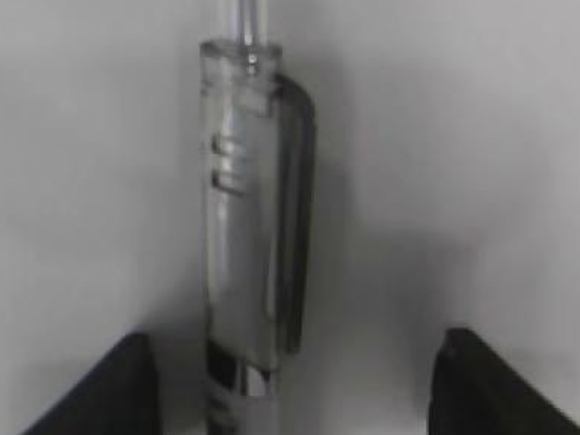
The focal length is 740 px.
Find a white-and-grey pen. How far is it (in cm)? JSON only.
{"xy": [259, 117], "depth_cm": 9.7}
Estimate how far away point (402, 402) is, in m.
0.13
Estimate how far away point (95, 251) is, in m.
0.11
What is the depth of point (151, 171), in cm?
10.8
